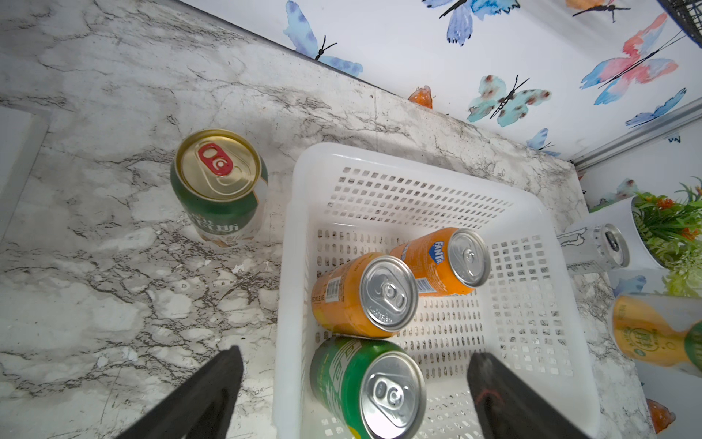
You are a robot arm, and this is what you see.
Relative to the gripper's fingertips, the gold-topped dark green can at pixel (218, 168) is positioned 10 cm to the left, 4 cm up and 11 cm forward.
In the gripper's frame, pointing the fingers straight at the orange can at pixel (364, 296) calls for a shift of 1 cm to the right and 4 cm down.
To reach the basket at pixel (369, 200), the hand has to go right.
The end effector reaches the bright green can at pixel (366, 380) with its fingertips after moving 1 cm to the right, 8 cm down and 4 cm forward.
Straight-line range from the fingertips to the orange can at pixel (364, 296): 9 cm.
